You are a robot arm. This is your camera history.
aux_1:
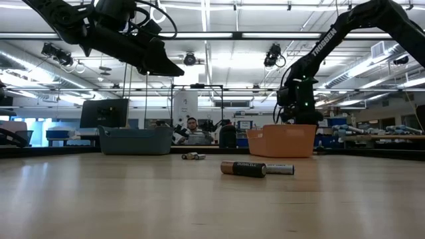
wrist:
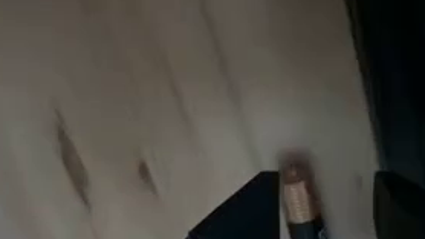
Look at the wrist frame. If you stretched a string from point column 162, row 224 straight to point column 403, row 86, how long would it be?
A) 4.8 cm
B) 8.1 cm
B

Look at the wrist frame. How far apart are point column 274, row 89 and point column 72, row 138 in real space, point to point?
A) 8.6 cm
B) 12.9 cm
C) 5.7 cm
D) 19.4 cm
C

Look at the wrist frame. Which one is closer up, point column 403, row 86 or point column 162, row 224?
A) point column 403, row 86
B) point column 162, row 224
A

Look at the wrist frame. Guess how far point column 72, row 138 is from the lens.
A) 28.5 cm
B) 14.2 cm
B

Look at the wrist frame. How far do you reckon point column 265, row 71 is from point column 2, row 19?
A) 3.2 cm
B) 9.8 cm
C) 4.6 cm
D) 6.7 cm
D

